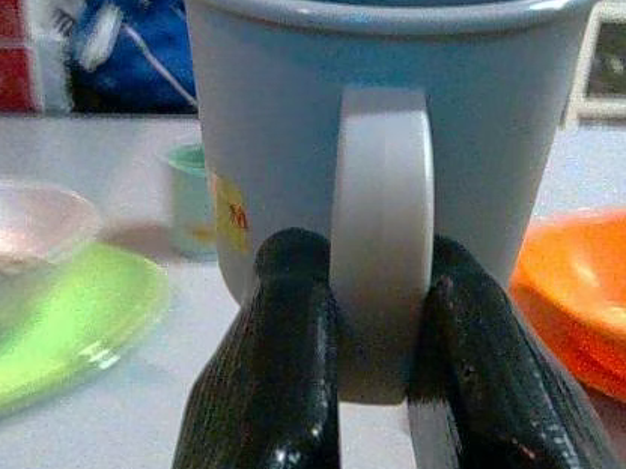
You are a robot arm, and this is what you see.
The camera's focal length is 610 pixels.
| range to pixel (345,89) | 8.5 centimetres |
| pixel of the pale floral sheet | not in view |
